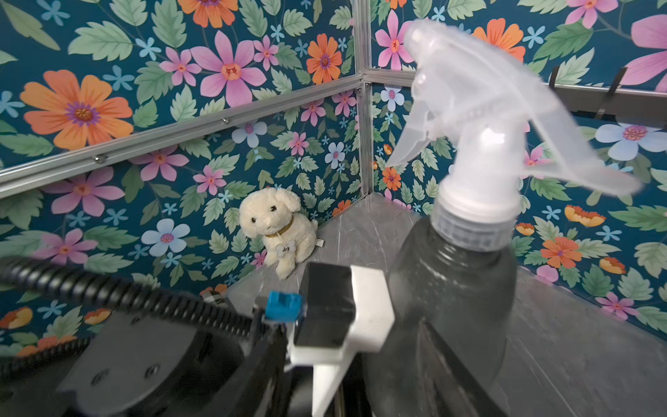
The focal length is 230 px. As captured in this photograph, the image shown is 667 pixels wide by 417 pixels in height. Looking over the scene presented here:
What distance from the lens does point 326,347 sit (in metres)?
0.128

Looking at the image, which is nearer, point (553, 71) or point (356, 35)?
point (553, 71)

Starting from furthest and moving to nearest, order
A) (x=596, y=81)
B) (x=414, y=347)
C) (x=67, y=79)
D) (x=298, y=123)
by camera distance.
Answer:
(x=298, y=123), (x=596, y=81), (x=67, y=79), (x=414, y=347)

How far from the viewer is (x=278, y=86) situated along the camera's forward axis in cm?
57.2

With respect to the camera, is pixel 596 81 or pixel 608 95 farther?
pixel 596 81

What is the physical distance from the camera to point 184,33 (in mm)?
422

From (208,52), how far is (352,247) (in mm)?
555

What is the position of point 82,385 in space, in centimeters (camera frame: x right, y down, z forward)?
(-11.9, 7.7, 10.7)

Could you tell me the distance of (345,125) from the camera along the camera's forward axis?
772mm

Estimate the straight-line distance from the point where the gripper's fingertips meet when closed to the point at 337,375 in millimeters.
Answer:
56

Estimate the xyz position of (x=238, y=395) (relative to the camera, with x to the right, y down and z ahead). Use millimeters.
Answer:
(-30, 50, 66)

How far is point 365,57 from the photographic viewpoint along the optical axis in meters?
0.687

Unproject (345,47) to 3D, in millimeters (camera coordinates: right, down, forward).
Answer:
(2, -410, 660)

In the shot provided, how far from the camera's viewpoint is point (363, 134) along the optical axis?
81.4 centimetres

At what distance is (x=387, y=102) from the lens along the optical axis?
2.337 feet

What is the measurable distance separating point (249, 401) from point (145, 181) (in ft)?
1.785

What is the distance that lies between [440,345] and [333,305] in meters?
0.057

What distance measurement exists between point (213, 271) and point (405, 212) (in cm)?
61.6

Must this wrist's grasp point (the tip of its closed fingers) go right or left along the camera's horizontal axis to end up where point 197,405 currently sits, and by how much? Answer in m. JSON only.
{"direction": "left", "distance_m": 0.075}

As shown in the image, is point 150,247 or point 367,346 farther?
point 150,247

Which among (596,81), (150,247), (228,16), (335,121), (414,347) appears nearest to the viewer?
(414,347)

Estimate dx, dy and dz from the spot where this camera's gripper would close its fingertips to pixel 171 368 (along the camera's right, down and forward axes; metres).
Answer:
(-0.080, 0.020, 0.012)

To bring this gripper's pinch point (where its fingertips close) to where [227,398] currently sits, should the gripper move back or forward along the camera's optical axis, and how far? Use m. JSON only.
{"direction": "back", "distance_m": 0.032}

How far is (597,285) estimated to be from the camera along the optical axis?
513 mm

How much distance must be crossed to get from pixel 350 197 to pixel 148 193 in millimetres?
618

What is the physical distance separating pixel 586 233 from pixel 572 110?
9.71 inches

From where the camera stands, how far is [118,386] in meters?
0.104
